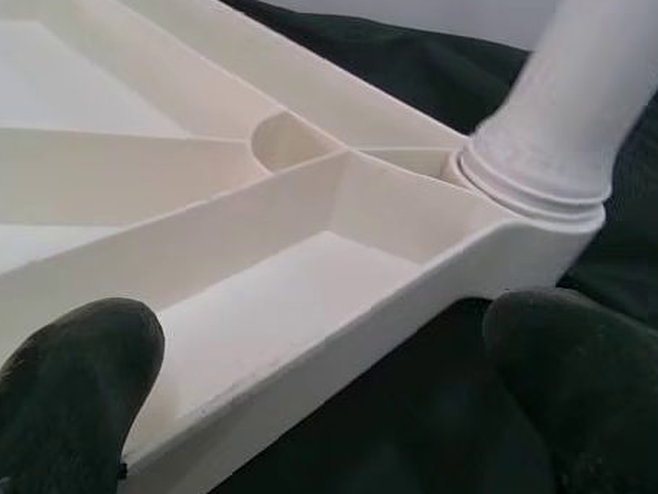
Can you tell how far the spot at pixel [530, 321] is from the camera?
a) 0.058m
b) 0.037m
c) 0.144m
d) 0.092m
d
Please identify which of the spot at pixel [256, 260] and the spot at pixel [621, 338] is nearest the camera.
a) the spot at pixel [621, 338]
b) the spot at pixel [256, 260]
a
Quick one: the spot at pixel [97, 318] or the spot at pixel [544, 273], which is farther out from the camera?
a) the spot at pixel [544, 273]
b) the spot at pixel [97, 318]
a
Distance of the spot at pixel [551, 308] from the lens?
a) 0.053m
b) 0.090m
b
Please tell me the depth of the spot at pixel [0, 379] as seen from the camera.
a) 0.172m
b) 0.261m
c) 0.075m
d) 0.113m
c
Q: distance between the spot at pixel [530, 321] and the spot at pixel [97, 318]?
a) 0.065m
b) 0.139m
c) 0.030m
a
